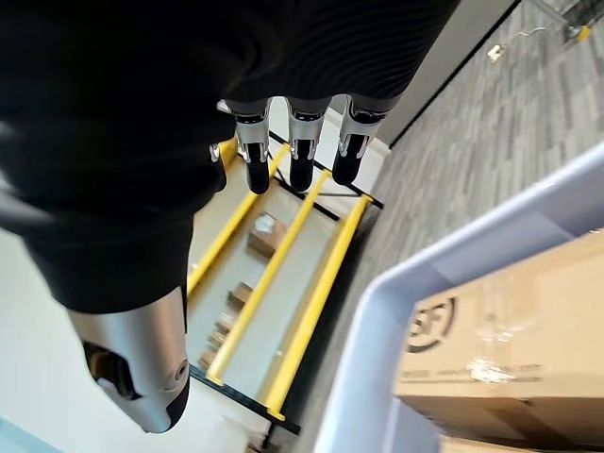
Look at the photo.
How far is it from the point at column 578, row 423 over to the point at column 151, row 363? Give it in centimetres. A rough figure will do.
The direct distance between the point at column 578, row 423 and the point at column 151, row 363 works out to 18 centimetres.
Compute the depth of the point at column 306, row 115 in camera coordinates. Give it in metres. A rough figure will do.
The point at column 306, row 115 lies at roughly 0.14 metres from the camera.
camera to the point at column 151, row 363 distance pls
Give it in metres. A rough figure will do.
Along the camera's viewing axis, the point at column 151, row 363 is 0.07 metres out.
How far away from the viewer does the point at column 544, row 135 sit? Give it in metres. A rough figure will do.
The distance between the lens and the point at column 544, row 135 is 0.89 metres.
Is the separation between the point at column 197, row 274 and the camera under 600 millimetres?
No.
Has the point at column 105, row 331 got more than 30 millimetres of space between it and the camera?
Yes.
